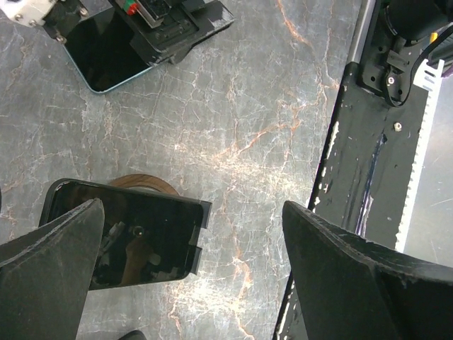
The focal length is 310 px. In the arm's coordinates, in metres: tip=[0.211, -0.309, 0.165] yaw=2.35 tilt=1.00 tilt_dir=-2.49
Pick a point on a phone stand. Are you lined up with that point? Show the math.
Phone stand: at (127, 241)
Going straight down, the gripper lands at: (170, 207)
Offset right in the image: about -0.034 m
Offset up in the image: about -0.023 m
Image right, in the arm's axes = (cos(yaw), sin(yaw)) = (cos(2.35), sin(2.35)) = (-0.703, 0.711)
Image up, in the arm's axes = (-sin(yaw), cos(yaw)) = (-0.711, -0.703)
Move = offset right * image right + offset up * image up = -0.034 * (-0.703, 0.711) + (-0.023) * (-0.711, -0.703) = (0.040, -0.008) m
Goal = tip + move = (0.211, -0.309) + (0.040, -0.008) = (0.251, -0.317) m
Distance to move = sqrt(0.040^2 + (-0.008)^2) = 0.041 m
Lined up (within 0.02 m)? 0.041 >= 0.02, so no
